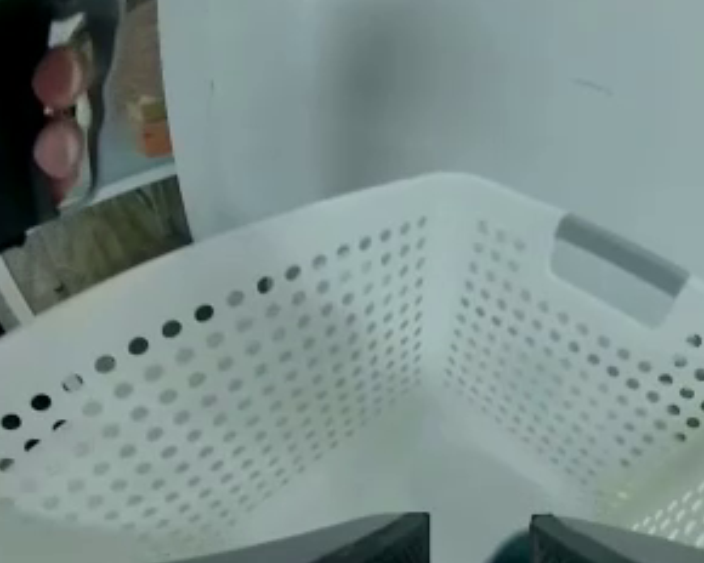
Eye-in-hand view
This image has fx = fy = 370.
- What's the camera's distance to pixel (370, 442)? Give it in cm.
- ~30 cm
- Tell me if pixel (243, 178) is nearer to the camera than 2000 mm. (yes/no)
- Yes
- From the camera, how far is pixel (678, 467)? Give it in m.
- ~0.15 m
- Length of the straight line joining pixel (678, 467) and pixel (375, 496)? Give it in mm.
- ~229 mm
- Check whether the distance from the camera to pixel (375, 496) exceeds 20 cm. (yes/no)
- Yes
